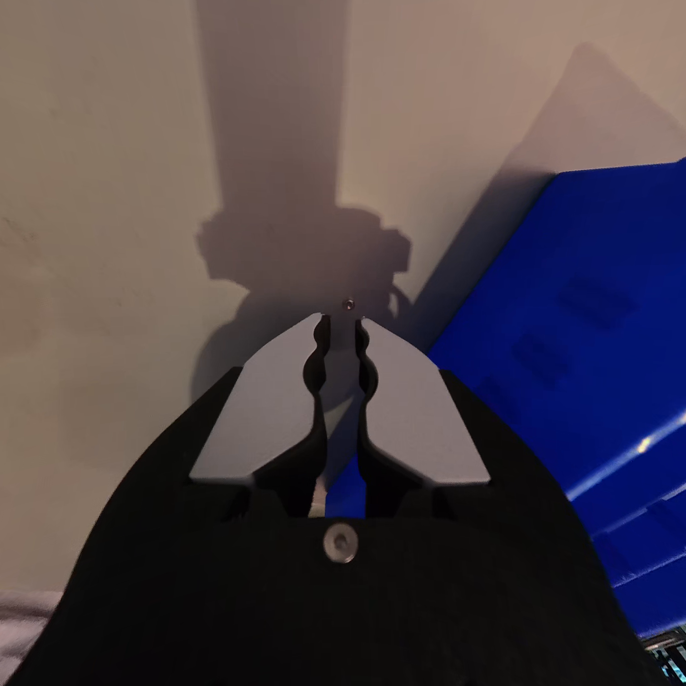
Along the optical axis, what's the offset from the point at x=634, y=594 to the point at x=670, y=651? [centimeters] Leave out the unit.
243.0

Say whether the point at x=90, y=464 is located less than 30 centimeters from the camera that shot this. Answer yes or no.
Yes.

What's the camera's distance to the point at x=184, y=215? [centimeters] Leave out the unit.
12.3

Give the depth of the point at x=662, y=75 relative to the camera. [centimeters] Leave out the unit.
11.3

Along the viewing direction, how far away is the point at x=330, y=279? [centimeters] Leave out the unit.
14.5

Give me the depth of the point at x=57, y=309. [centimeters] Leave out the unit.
13.9

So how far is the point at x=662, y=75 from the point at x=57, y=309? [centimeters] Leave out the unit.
27.9

